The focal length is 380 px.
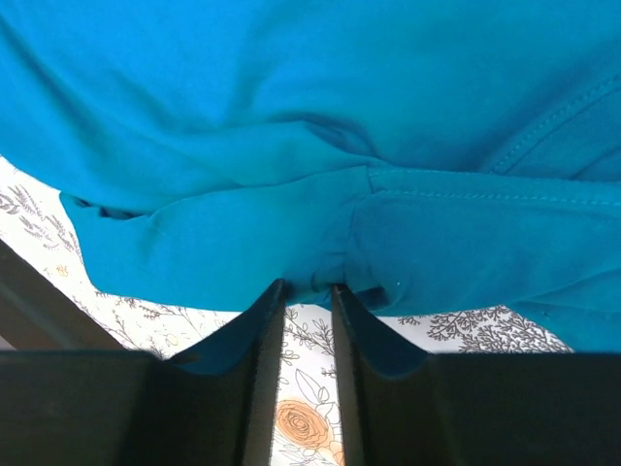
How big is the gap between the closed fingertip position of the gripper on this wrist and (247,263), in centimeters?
3.3

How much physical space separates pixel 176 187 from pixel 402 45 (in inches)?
4.44

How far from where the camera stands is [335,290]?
13.0 centimetres

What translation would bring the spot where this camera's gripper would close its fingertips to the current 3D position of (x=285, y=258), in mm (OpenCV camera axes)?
(-9, -10, 10)

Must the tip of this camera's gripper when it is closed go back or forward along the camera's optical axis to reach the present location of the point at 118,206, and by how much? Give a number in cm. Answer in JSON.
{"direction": "forward", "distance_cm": 3.7}

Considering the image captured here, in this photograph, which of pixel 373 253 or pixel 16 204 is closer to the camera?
pixel 373 253

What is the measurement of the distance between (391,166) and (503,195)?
36 millimetres

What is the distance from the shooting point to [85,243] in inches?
8.26

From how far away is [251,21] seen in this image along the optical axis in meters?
0.138

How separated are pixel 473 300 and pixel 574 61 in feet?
0.249

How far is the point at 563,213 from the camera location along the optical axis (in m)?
0.109

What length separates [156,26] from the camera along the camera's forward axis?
6.07 inches

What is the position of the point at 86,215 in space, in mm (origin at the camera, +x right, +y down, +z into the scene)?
(-115, -11, 195)

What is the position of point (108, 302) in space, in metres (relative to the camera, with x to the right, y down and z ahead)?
(-0.137, 0.044, 0.256)

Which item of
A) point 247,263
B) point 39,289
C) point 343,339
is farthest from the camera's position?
point 39,289

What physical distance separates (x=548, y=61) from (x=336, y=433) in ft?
0.672

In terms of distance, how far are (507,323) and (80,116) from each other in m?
0.219

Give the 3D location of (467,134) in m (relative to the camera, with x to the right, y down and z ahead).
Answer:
(0.050, -0.033, 0.121)

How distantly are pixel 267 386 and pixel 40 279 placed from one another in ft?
0.882

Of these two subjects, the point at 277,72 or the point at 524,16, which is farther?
the point at 277,72

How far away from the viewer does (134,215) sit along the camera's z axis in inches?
7.41

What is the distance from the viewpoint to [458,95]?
0.119 meters

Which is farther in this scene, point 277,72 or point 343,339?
point 277,72

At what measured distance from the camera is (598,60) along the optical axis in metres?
0.105

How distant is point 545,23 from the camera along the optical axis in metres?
0.106

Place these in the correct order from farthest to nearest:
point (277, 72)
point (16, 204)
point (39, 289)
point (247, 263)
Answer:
point (39, 289) → point (16, 204) → point (247, 263) → point (277, 72)

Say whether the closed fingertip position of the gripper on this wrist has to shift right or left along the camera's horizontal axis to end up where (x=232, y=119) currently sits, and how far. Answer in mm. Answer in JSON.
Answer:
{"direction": "left", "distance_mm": 31}
